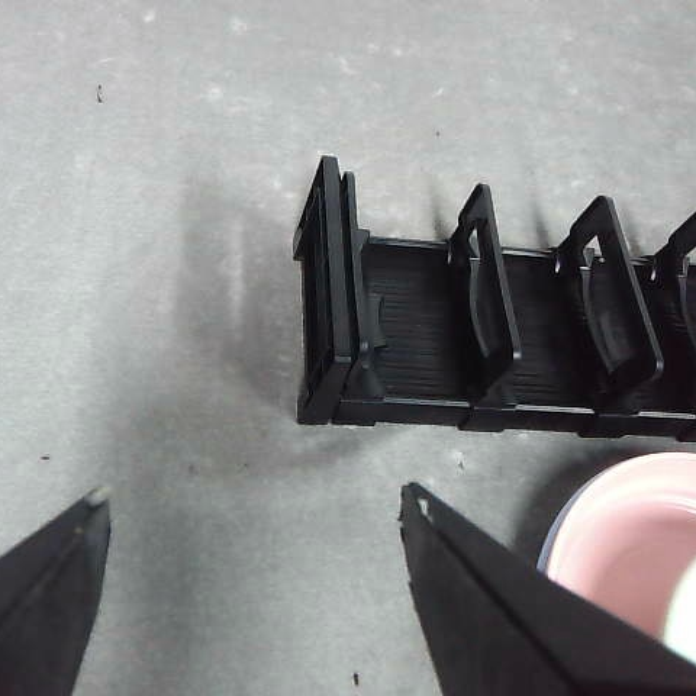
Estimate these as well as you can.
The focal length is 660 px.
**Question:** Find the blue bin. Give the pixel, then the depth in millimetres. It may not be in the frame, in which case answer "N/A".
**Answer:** N/A

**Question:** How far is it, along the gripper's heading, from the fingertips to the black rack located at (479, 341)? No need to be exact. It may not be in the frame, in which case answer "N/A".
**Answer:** 226 mm

